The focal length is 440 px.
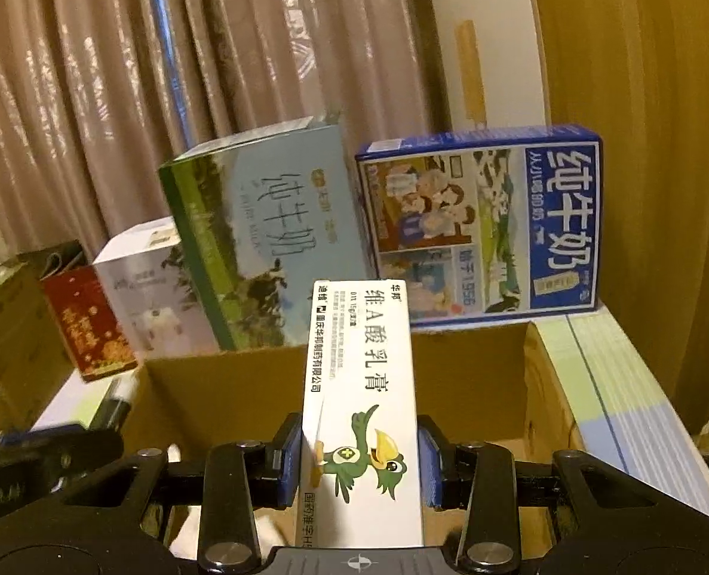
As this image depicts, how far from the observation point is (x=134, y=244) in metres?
0.508

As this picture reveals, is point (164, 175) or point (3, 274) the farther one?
point (3, 274)

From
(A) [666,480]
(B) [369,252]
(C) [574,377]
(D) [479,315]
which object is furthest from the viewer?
(D) [479,315]

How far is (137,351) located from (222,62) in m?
1.044

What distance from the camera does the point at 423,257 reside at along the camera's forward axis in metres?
0.520

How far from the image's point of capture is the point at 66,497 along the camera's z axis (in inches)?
2.43

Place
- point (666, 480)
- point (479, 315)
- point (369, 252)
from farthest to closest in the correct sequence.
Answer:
point (479, 315)
point (369, 252)
point (666, 480)

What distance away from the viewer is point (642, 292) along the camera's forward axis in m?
0.614

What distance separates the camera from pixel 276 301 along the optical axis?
0.515 metres

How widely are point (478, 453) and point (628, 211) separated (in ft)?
2.014

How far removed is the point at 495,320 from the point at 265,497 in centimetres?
49.4

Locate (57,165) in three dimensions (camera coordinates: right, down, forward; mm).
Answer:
(-1070, -462, 1322)

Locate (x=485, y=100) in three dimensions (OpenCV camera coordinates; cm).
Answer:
(25.7, -37.4, 80.8)

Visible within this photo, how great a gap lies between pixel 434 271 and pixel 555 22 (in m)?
0.364

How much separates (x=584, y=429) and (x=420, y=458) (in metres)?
0.322

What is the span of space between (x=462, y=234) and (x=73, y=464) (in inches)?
17.55

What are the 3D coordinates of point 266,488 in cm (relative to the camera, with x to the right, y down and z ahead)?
(-2.0, 4.5, 9.2)

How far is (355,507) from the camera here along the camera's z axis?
11.2 centimetres

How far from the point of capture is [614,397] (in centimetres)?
38.4

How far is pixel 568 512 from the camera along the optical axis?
65 millimetres

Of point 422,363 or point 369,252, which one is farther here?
point 369,252

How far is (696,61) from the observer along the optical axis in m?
0.442

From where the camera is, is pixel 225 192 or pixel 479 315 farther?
pixel 479 315
